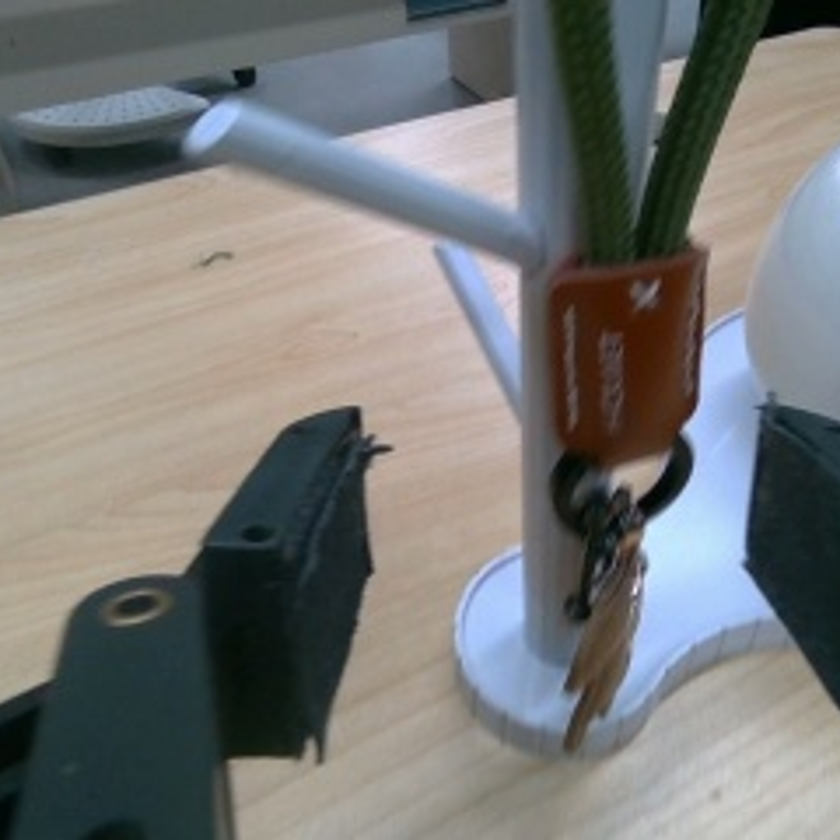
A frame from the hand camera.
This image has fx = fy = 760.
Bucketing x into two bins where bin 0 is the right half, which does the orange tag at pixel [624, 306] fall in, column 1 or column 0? Column 0.
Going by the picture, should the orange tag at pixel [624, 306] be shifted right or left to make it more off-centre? Right.
